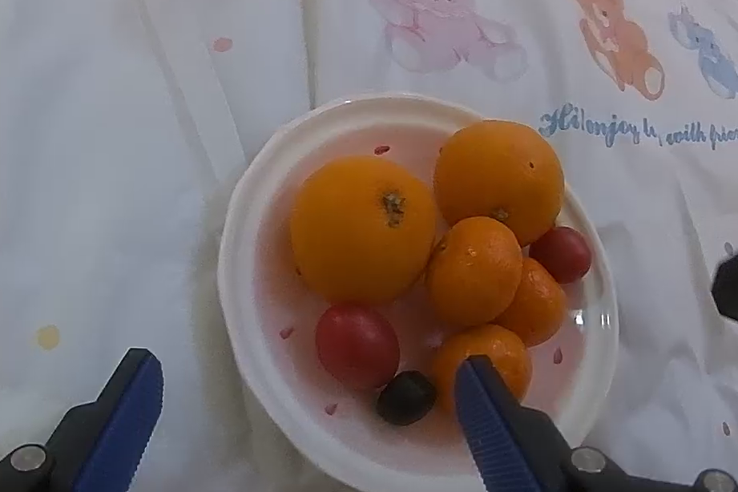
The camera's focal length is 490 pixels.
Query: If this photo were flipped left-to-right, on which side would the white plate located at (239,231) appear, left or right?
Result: right
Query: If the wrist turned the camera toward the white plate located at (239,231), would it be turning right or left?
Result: left
